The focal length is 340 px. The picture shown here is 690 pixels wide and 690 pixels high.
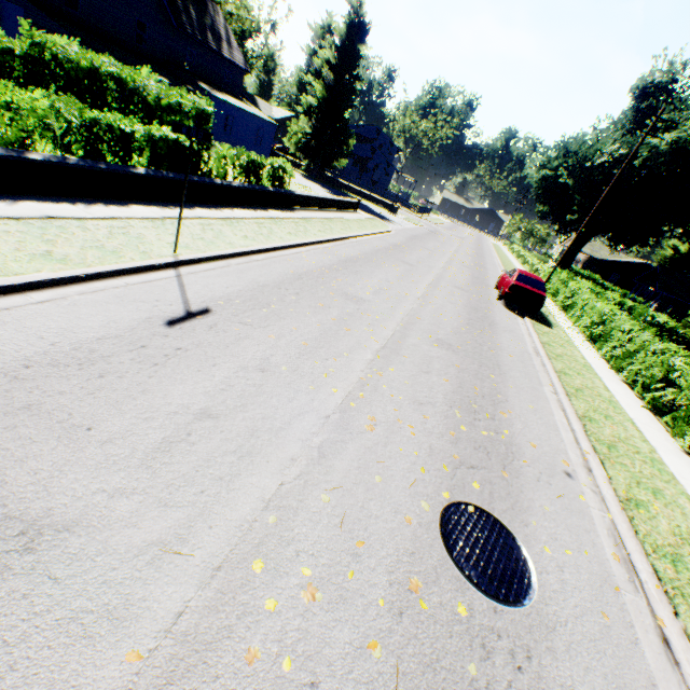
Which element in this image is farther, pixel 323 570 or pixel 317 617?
pixel 323 570

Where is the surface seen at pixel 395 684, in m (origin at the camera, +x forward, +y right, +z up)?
(2.51, 0.36, -2.46)

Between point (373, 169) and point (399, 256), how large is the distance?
1868 inches

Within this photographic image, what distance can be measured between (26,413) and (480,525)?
193 inches

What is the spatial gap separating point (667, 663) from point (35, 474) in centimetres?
622

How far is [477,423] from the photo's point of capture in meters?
6.13

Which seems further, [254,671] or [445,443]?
[445,443]

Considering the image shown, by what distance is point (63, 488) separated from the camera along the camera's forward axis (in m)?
2.78

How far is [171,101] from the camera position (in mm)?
11391

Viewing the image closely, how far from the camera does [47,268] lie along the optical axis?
5.09m

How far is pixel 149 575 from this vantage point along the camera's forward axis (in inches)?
99.0

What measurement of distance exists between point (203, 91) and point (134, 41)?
5165 mm

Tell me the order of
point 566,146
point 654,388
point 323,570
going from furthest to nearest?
point 566,146, point 654,388, point 323,570

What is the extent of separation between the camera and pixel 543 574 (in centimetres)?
386

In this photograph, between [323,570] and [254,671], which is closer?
[254,671]

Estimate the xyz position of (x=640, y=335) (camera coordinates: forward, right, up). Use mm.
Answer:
(12477, 10703, 331)

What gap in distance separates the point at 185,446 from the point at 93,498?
0.86m

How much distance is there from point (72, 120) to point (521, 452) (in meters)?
12.3

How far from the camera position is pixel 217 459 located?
354 cm

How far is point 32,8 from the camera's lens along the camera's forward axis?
19656 mm

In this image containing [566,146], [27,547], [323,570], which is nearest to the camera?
[27,547]

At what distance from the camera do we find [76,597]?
2.27m

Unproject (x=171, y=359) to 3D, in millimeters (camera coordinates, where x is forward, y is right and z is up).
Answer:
(4574, -2294, -193)
